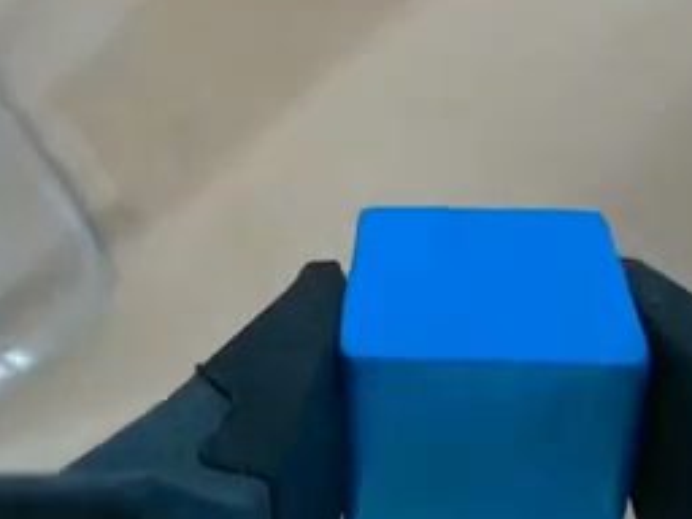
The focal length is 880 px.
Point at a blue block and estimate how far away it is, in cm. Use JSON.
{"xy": [496, 350], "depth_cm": 8.4}
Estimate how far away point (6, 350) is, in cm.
28.3
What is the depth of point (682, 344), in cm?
8.1
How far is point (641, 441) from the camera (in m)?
0.086
